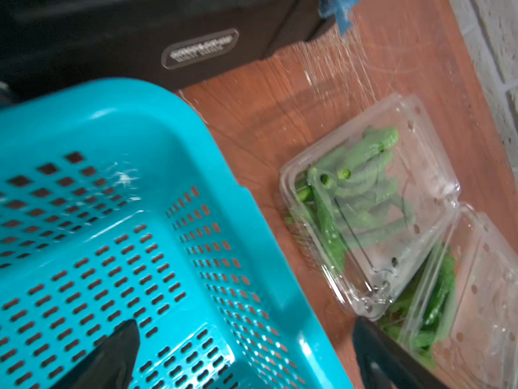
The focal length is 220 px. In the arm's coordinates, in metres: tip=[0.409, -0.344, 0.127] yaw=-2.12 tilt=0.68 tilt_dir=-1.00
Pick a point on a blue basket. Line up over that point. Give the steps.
Blue basket: at (102, 223)
Where the gripper would land: (222, 292)
Gap right in the image ≈ -0.082 m
Gap up in the image ≈ 0.044 m
Image right, in the arm's axes = (cos(yaw), sin(yaw)) = (cos(-2.12), sin(-2.12)) = (-0.522, -0.853)
Image up, in the arm's axes = (-sin(yaw), cos(yaw)) = (0.853, -0.522)
Move = gap right · image right + gap up · image up = -0.082 · (-0.522, -0.853) + 0.044 · (0.853, -0.522) = (0.080, 0.047) m
New position = tip + move = (0.409, -0.344) + (0.080, 0.047) = (0.489, -0.297) m
Distance to move = √(0.080² + 0.047²) = 0.093 m
Lined up before the move (within 0.02 m)? 0.093 ≥ 0.02, so no
